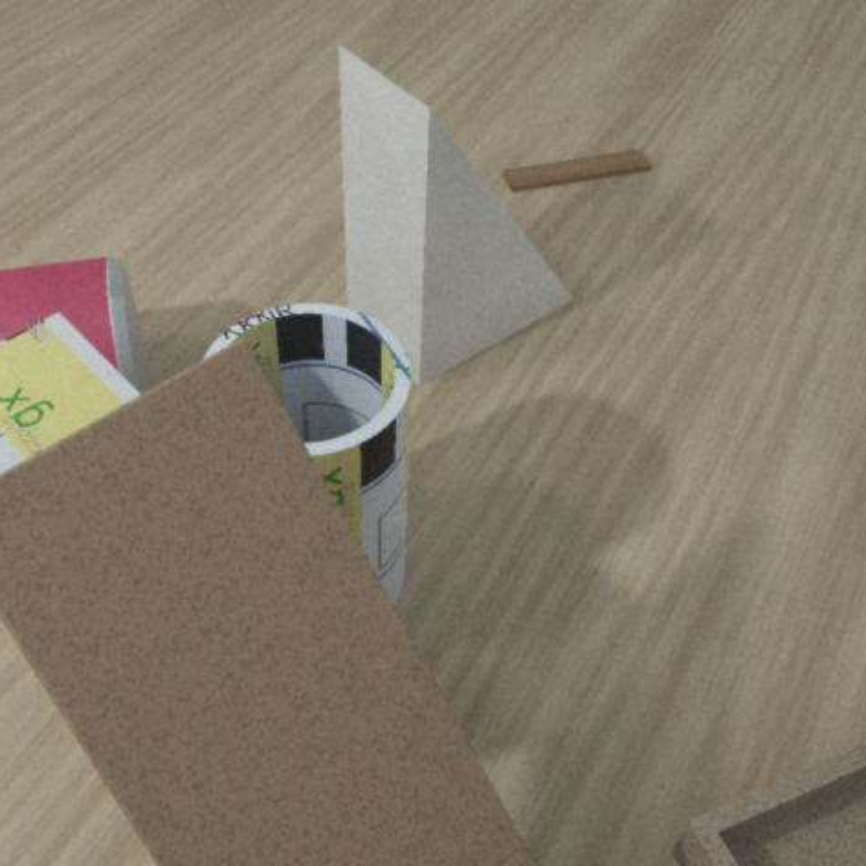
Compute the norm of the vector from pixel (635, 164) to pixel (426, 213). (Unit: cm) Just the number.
20.5
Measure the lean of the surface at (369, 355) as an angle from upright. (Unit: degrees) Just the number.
0
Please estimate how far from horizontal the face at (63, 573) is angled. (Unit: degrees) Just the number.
45
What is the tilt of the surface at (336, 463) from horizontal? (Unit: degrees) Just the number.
90
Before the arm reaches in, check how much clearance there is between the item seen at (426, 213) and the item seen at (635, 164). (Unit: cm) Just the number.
4.0
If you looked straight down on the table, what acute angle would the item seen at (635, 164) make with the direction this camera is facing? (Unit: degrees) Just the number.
71
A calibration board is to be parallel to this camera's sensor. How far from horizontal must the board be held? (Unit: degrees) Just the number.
41
